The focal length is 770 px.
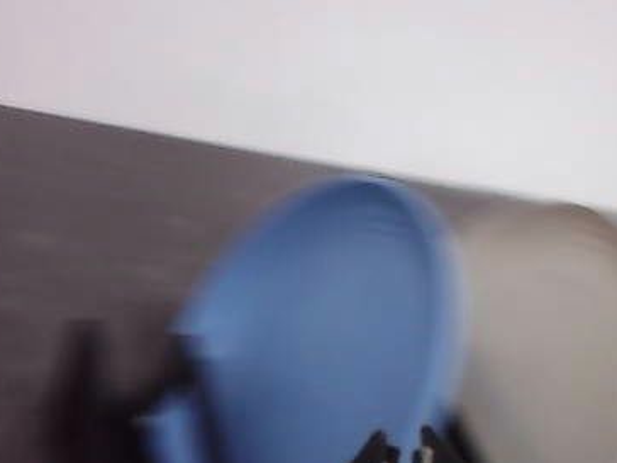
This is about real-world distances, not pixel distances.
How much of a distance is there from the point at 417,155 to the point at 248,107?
0.660ft

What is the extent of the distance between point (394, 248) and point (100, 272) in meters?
0.25

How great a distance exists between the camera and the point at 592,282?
1.394ft

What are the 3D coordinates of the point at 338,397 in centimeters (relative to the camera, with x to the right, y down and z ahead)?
(1.5, 8.5, 38.9)

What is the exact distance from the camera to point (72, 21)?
73.0 cm

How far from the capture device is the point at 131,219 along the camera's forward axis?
629mm

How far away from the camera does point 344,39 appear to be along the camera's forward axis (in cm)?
78.0

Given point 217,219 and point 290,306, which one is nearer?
point 290,306

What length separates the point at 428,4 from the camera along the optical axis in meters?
0.77

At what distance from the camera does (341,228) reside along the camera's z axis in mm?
438

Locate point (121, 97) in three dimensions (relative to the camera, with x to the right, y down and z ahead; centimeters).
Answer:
(-17.8, -12.8, 77.8)

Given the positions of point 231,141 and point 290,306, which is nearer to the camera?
point 290,306

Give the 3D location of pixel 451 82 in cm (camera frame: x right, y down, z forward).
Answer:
(15.5, -16.2, 82.9)

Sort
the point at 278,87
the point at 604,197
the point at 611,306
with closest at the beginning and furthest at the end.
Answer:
the point at 611,306 → the point at 278,87 → the point at 604,197

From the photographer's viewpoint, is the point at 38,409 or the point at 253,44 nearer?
the point at 38,409

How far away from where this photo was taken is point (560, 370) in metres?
0.42

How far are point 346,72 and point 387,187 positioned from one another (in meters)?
0.42

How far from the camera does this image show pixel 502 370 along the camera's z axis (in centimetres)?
45.6

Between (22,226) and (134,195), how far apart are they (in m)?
0.10

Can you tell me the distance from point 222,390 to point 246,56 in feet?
1.36

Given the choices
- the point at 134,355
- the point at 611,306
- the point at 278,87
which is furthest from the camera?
the point at 278,87

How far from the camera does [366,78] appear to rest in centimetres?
80.8

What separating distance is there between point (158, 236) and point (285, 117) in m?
0.25
